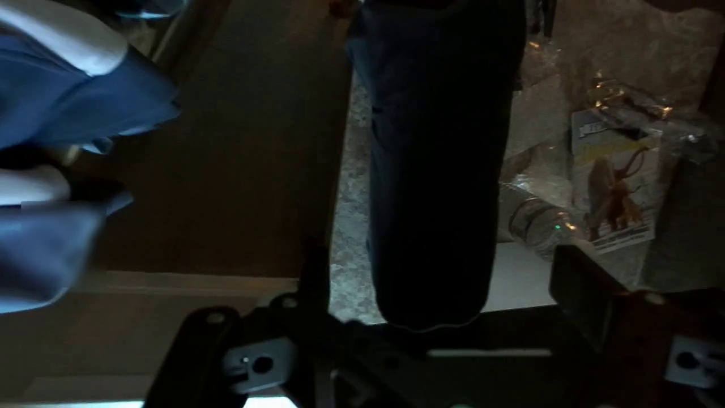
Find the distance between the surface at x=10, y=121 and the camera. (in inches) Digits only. 13
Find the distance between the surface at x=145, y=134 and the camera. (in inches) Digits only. 41
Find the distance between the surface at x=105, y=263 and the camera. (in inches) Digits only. 44
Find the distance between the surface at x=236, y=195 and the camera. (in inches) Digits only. 45
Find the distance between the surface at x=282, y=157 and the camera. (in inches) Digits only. 44
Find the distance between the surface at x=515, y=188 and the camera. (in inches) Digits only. 22
